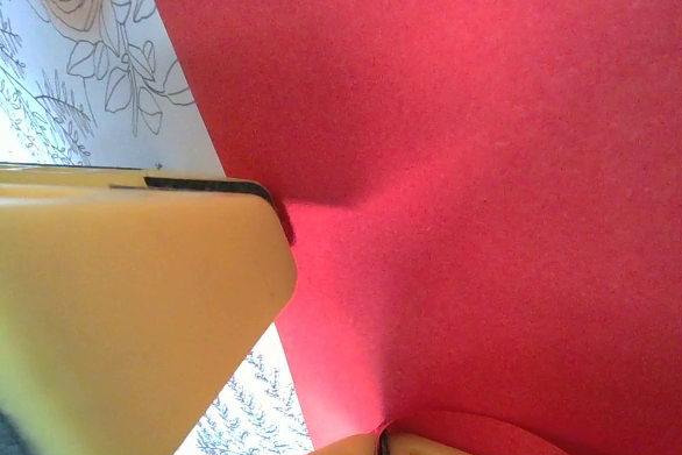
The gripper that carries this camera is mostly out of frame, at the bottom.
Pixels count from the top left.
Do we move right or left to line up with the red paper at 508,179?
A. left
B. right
B.
